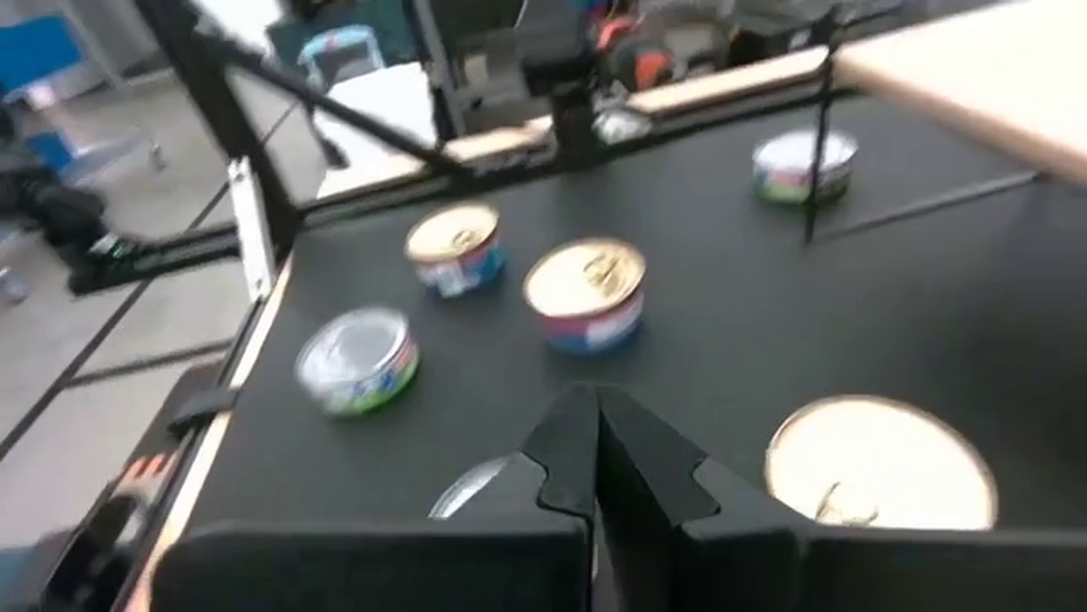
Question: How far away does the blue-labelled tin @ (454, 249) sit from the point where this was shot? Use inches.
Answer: Roughly 19 in from the viewpoint.

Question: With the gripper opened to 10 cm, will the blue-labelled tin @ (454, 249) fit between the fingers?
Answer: yep

